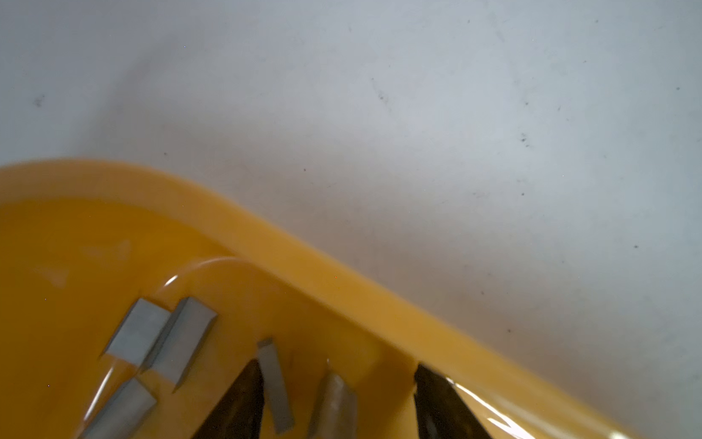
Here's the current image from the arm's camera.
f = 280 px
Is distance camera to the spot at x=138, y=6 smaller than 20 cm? Yes.
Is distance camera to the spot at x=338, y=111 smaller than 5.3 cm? No.
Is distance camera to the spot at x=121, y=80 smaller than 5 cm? No.
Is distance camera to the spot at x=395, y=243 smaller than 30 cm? Yes.
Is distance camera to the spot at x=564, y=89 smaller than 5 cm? No.
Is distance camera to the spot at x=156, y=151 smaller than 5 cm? No.
